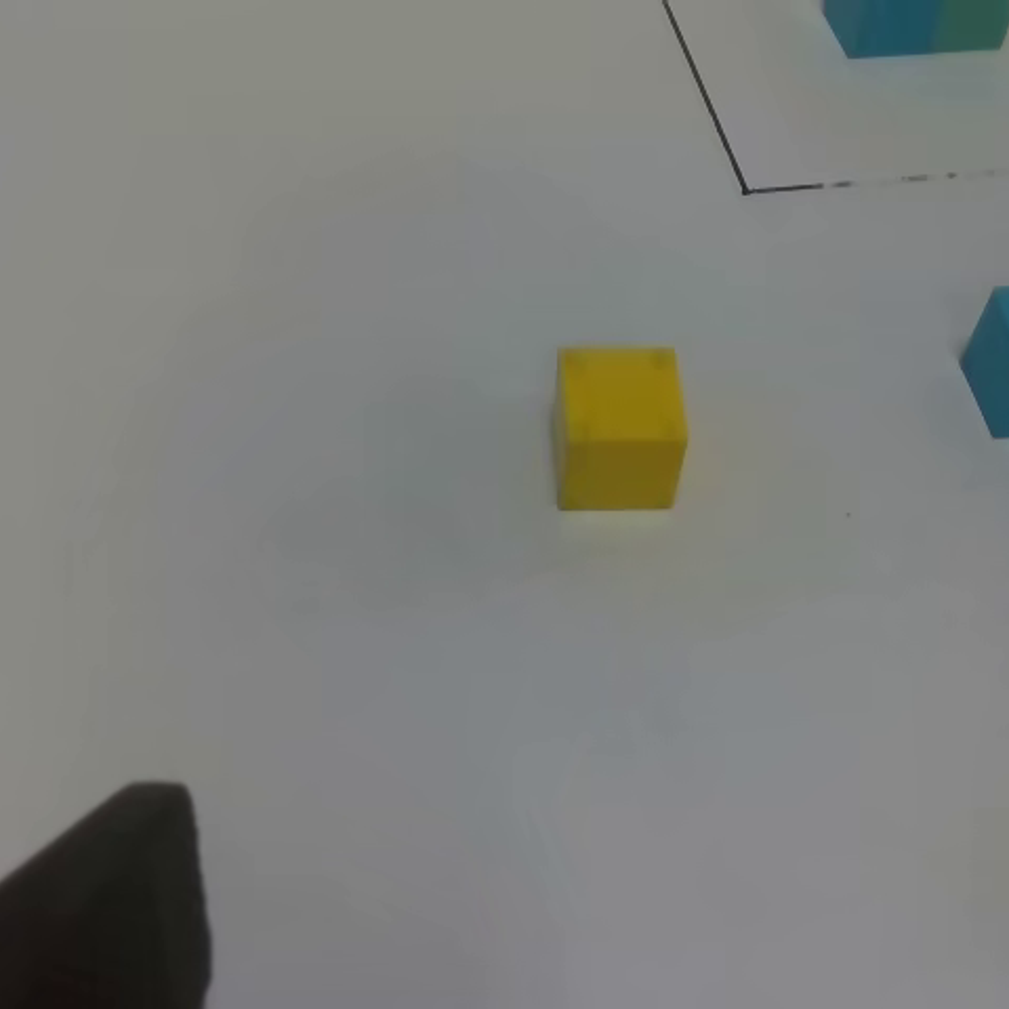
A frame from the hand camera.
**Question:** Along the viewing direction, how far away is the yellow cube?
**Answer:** ~0.411 meters

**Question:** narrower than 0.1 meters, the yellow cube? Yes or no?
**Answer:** yes

